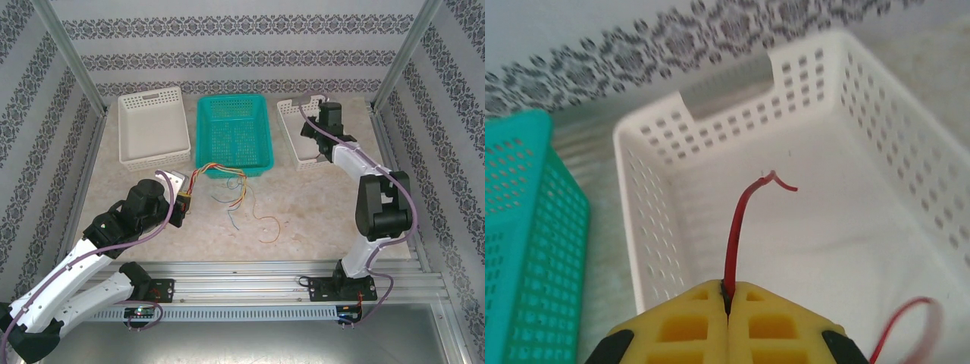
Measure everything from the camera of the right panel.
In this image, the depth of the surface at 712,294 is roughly 8.1 cm.
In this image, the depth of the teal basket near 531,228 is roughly 19.4 cm.
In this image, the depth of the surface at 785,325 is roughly 7.1 cm.
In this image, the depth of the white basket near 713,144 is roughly 29.6 cm.
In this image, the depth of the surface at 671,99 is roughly 24.8 cm.
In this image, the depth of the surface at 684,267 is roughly 25.5 cm.
